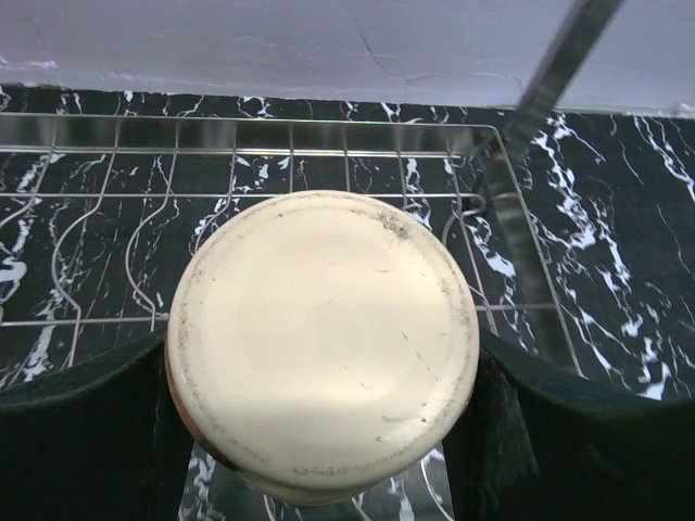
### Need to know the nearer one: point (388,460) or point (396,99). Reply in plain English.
Looking at point (388,460) and point (396,99), what sits nearer the lens is point (388,460).

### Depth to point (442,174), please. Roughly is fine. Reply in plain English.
From the lens, point (442,174) is about 0.36 metres away.

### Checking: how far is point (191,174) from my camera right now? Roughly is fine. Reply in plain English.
The depth of point (191,174) is 0.33 metres.

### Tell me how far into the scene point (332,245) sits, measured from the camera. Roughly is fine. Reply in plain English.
The camera is separated from point (332,245) by 0.10 metres.

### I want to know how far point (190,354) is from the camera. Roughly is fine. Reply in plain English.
The depth of point (190,354) is 0.09 metres.

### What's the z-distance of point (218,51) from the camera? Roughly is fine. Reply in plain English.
The estimated depth of point (218,51) from the camera is 0.36 metres.

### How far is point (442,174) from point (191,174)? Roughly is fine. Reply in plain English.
The straight-line distance between point (442,174) and point (191,174) is 0.21 metres.

